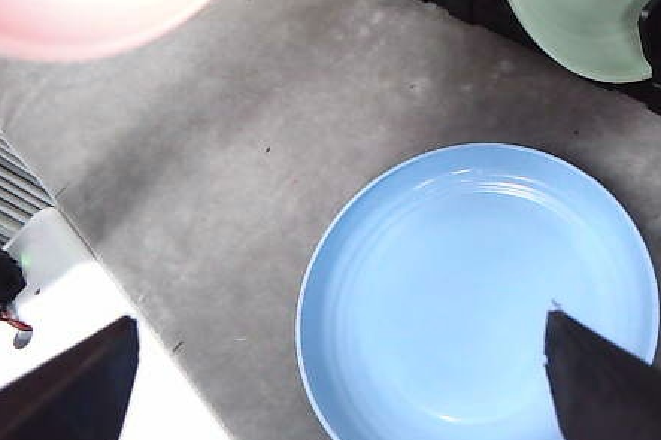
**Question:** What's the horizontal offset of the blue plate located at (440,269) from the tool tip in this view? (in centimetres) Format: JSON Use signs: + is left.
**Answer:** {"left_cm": -5.9}

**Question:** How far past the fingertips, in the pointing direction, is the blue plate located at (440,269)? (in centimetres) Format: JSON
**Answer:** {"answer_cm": 24.7}

